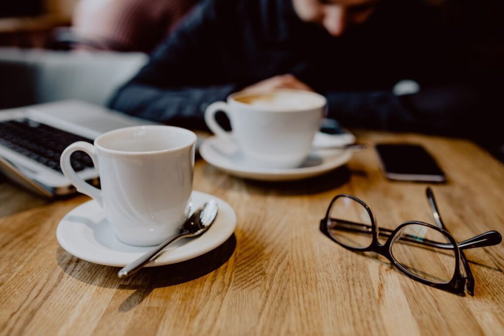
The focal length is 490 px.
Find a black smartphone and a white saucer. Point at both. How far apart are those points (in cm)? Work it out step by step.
Black smartphone: pixel (408, 163), depth ≈ 58.7 cm
White saucer: pixel (111, 252), depth ≈ 37.0 cm
Difference in the image plane ≈ 30.1 cm
Depth difference = 58.7 - 37.0 = 21.7 cm
Distance = √(difference in the image plane² + depth difference²) = √(30.1² + 21.7²) = 37.1 cm
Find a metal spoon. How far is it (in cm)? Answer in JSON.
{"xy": [186, 231], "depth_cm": 39.3}
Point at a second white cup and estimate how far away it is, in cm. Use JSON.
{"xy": [271, 125], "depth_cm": 51.3}
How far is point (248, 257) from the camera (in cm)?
40.5
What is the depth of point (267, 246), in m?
0.420
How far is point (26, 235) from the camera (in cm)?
42.6
